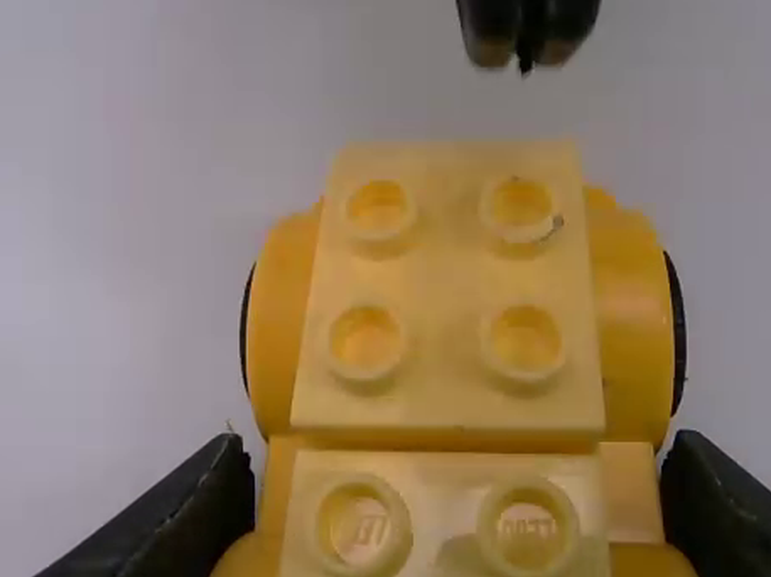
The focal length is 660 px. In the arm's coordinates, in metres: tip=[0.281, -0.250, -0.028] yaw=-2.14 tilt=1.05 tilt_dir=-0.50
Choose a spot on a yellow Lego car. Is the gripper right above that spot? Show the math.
Yellow Lego car: at (444, 392)
Where the gripper would land: (444, 474)
Gap right in the image ≈ 0.005 m
Gap up in the image ≈ 0.000 m
Image right, in the arm's axes = (cos(yaw), sin(yaw)) = (cos(-2.14), sin(-2.14)) = (-0.539, -0.842)
Image up, in the arm's axes = (-sin(yaw), cos(yaw)) = (0.842, -0.539)
Move = gap right × image right + gap up × image up = 0.005 × (-0.539, -0.842) + 0.000 × (0.842, -0.539) = (-0.003, -0.004) m
Target = tip + move = (0.281, -0.250) + (-0.003, -0.004) = (0.278, -0.254) m
Distance to move = √((-0.003)² + (-0.004)²) = 0.005 m
Lined up (within 0.02 m)? 0.005 < 0.02, so yes
